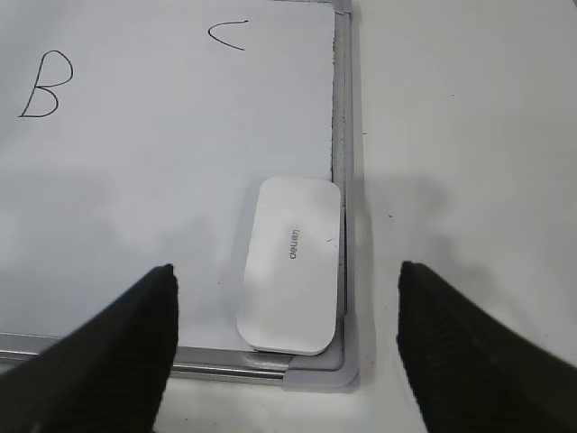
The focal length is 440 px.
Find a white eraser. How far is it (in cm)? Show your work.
Position in the image: (287, 315)
Edge pixels: (247, 260), (337, 270)
Apparent size = sqrt((337 - 247)**2 + (270 - 260)**2) = 91 px
Actual size ~ 6.1 cm
Depth = focal length * actual size / apparent size = 440 * 6.1 / 91 = 29.5 cm
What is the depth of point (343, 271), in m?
0.329
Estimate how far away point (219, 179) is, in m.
0.375
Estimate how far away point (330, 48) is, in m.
0.477
